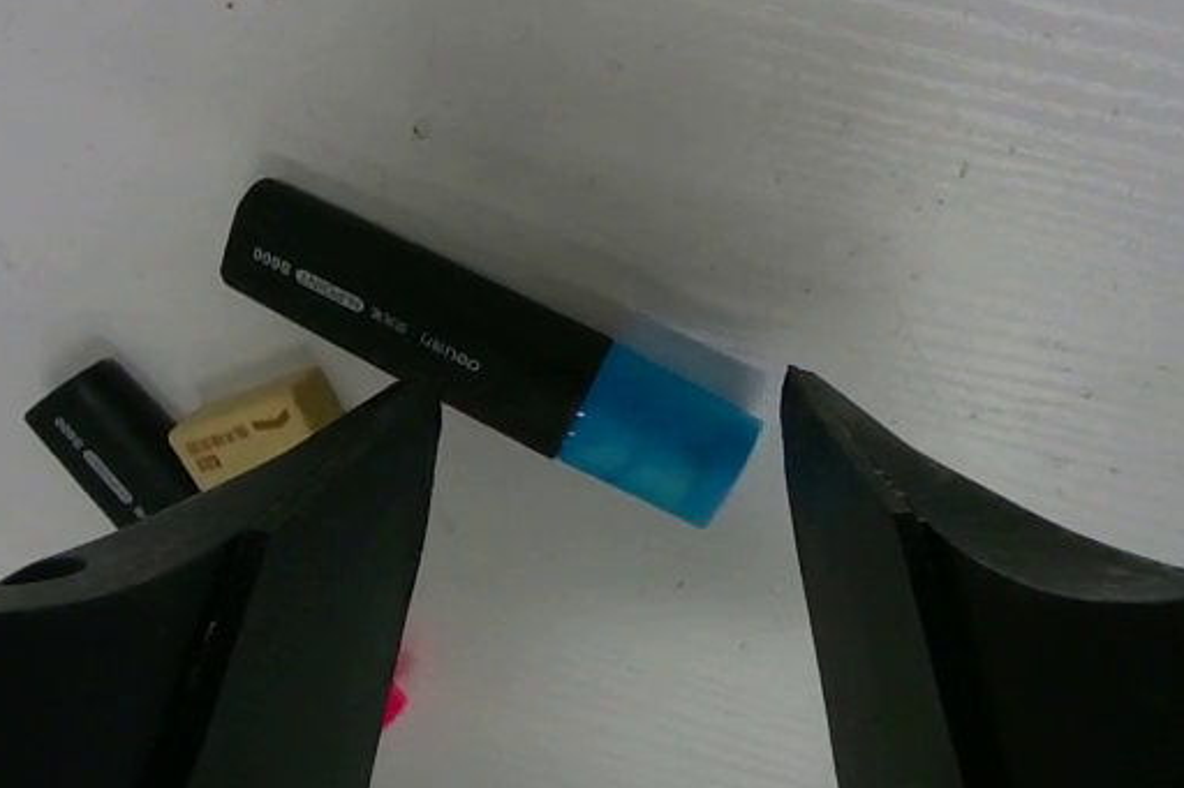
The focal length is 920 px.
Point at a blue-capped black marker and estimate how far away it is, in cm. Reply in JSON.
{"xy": [576, 396], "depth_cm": 16.7}
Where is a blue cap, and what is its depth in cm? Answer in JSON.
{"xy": [653, 433], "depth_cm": 16.8}
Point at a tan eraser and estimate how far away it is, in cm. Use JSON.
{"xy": [237, 433], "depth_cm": 18.6}
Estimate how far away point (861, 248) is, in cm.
16.7
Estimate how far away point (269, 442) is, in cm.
18.5
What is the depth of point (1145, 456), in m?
0.17
